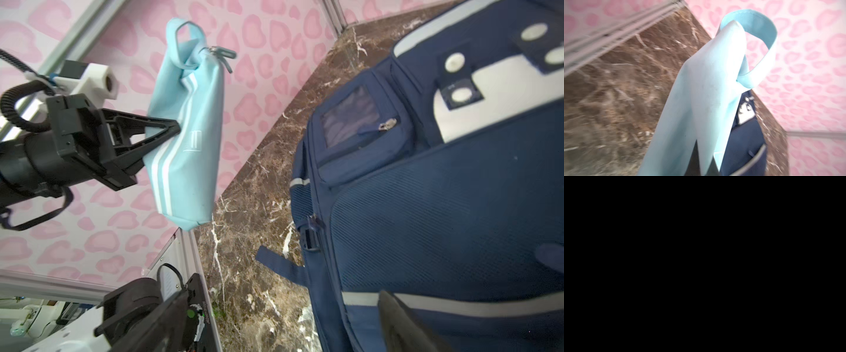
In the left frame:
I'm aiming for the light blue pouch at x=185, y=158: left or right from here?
Left.

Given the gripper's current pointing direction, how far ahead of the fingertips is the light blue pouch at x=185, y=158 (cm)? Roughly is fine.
Approx. 16 cm.

